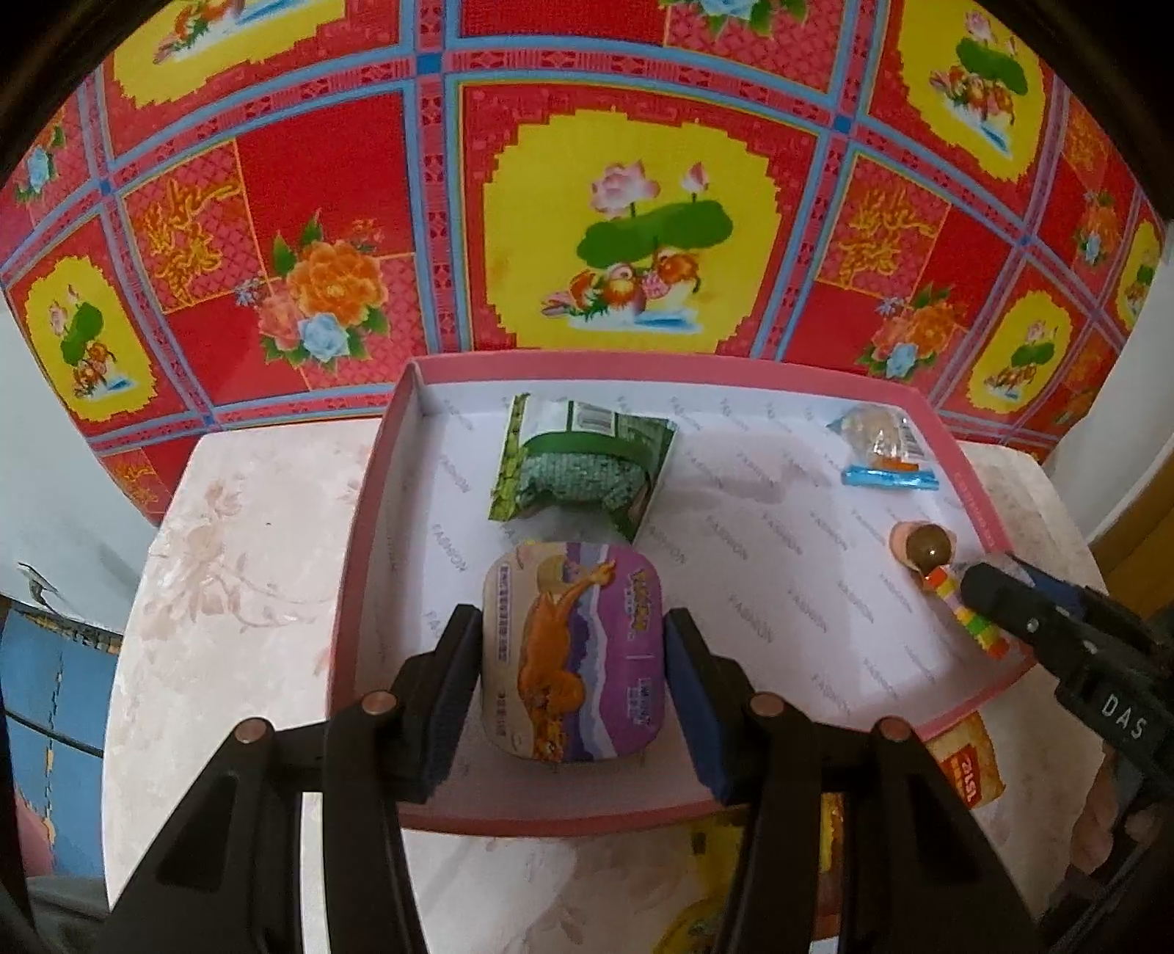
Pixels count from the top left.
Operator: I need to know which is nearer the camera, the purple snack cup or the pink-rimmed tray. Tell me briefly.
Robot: Going with the purple snack cup.
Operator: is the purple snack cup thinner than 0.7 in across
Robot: No.
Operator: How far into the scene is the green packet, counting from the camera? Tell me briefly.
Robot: I'd estimate 5.9 in.
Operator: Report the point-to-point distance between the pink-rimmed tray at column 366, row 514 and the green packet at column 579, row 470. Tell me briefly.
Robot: Straight line: 2.8 in.
